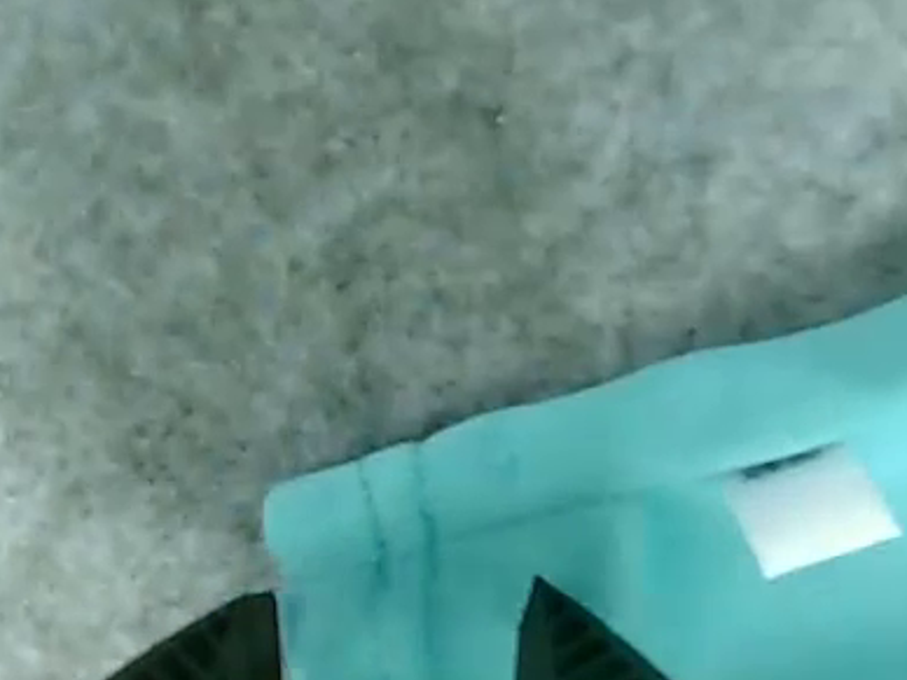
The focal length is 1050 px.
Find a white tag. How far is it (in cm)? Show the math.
Pixel: (807, 508)
Opposite edges: (744, 529), (875, 486)
Size in the image = √((875 - 744)² + (529 - 486)²) = 138 px
True size ≈ 1.5 cm
Depth = focal length · true size / size in the image = 1050 · 1.5 / 138 = 11.4 cm
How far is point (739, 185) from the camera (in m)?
0.12
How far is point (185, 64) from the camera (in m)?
0.12
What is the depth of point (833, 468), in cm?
12.1
